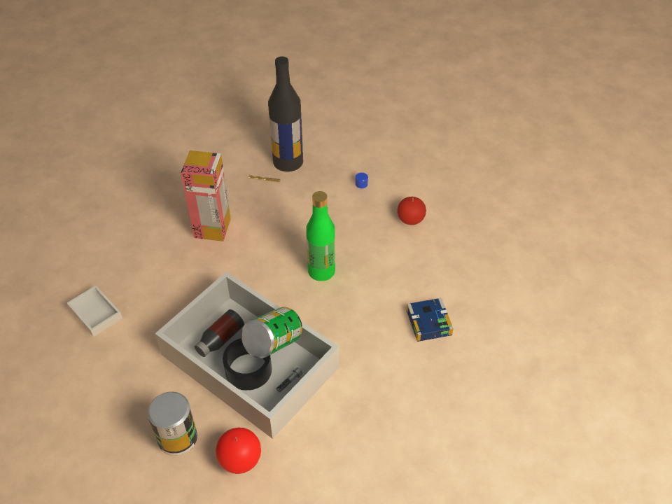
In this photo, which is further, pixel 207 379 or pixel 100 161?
pixel 100 161

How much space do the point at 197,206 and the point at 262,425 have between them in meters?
0.52

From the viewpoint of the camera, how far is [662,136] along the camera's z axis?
6.658 feet

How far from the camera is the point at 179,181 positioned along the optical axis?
1.92 metres

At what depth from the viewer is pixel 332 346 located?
1.51 metres

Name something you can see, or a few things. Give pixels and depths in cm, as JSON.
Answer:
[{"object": "cylinder", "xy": [361, 180], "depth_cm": 188.7}, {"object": "tray", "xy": [94, 311], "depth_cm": 166.2}]

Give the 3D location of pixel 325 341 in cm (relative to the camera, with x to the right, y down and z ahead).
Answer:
(-2.1, 17.3, 152.4)

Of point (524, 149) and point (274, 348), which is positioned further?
point (524, 149)

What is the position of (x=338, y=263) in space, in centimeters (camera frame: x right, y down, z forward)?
(0.5, 2.6, 175.1)

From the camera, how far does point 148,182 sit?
6.305ft

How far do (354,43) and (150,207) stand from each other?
82.9cm

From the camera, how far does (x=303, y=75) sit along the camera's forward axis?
7.220 feet

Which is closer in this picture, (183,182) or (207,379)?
(207,379)

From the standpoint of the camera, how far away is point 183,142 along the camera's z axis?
2.02 metres

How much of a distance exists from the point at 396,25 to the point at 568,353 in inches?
47.50

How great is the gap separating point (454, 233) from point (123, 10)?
1.31 metres

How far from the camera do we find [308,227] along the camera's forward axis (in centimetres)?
162.0

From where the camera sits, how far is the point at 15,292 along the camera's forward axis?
169.8 cm
